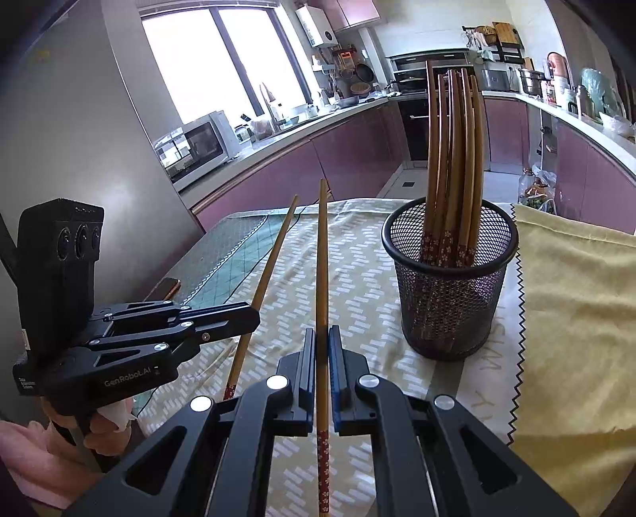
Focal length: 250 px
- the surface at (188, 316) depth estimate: 14 cm.
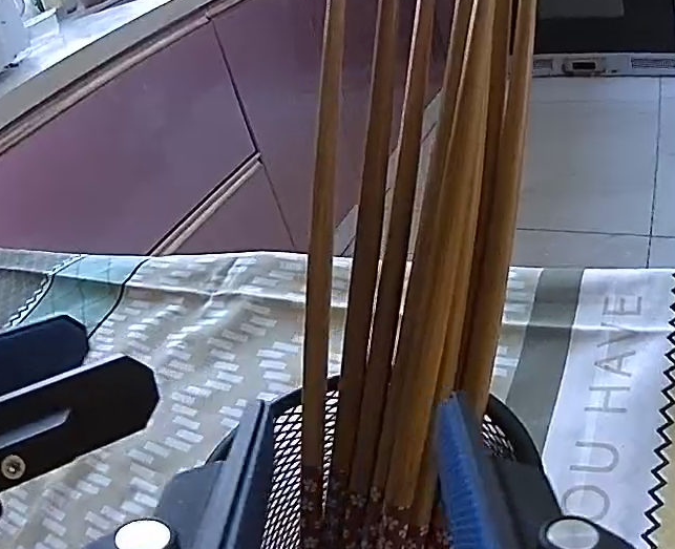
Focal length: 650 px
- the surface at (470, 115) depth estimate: 15 cm.
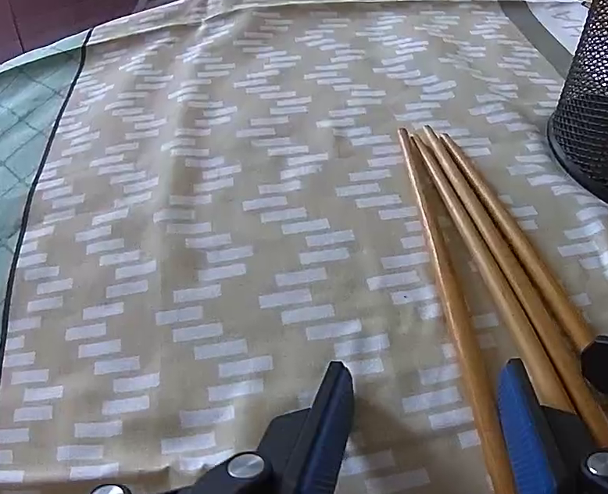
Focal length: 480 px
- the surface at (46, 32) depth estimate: 106 cm.
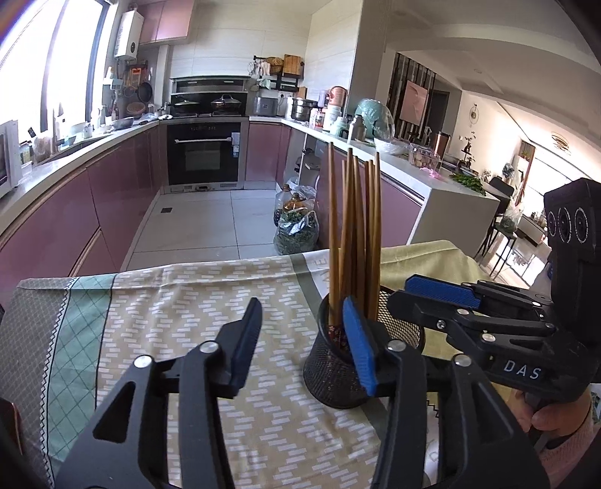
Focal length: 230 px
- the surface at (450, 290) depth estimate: 14 cm.
